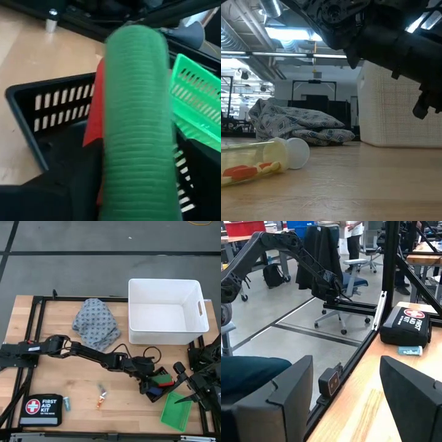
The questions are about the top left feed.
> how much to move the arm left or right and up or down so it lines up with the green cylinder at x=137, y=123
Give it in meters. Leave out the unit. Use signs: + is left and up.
(0.004, 0.020)
